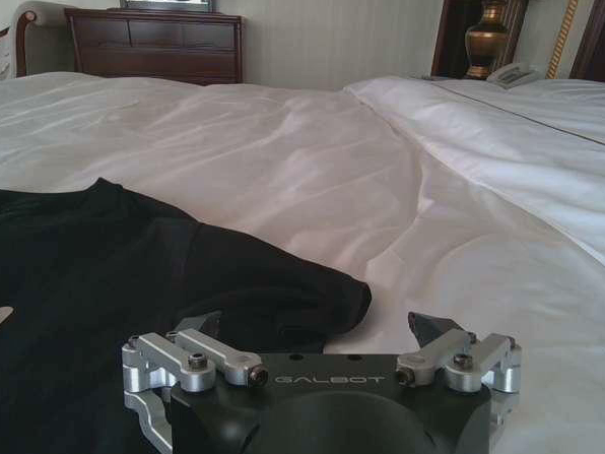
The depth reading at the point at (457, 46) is 308 cm.
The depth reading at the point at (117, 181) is 51 cm.
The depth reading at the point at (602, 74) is 156 cm.
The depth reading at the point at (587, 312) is 32 cm.
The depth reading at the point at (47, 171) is 53 cm.
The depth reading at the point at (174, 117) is 87 cm.
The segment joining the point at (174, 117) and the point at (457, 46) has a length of 290 cm.
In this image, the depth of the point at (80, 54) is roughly 263 cm.
